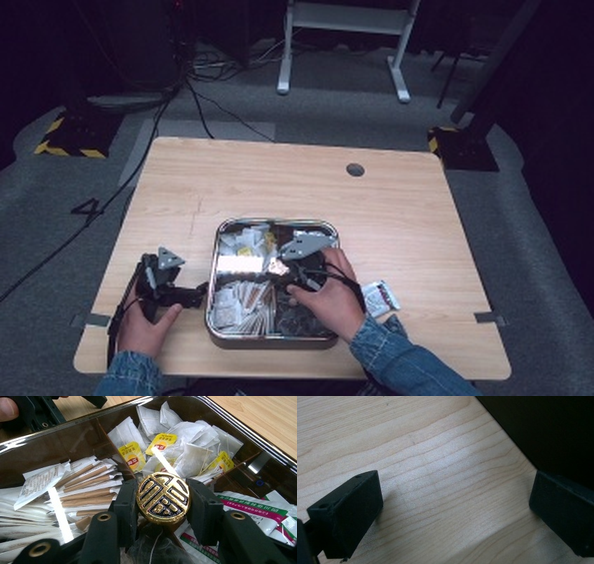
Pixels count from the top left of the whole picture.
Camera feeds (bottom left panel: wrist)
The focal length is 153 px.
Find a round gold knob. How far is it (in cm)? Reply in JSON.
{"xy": [162, 497], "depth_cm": 8.9}
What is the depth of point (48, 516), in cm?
11.4
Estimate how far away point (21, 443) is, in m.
0.143
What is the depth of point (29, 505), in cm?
12.2
